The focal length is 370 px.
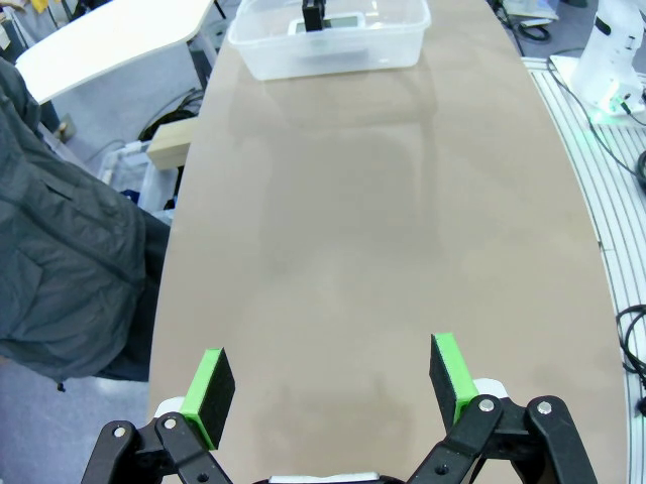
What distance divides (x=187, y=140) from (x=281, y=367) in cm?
137.9

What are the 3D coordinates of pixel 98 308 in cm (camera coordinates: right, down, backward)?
(-35.4, 9.4, -49.2)

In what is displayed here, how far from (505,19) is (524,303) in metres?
2.326

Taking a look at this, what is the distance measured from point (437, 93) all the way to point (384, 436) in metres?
0.502

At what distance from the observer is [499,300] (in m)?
0.395

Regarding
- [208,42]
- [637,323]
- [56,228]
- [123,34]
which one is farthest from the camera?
[208,42]

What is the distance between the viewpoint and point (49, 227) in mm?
409

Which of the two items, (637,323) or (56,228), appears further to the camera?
(637,323)

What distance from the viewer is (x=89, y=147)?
6.630ft

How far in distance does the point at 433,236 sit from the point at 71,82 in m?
1.032

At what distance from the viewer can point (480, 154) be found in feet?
1.572

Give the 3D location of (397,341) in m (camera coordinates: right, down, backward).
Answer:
(0.080, 0.104, -0.395)

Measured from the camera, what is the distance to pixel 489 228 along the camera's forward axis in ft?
1.423

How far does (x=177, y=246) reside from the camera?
1.597 ft

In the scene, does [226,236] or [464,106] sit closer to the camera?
[226,236]

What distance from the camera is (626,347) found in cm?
44.0

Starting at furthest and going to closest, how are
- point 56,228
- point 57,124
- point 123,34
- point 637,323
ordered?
point 57,124 → point 123,34 → point 637,323 → point 56,228

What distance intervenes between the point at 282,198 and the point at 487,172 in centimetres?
28.6

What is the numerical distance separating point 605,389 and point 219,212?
0.561 m

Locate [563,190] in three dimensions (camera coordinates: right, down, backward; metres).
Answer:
(0.337, -0.082, -0.438)

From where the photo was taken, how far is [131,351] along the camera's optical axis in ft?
1.985

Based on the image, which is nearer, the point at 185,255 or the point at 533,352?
the point at 533,352

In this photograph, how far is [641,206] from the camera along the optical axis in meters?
0.545
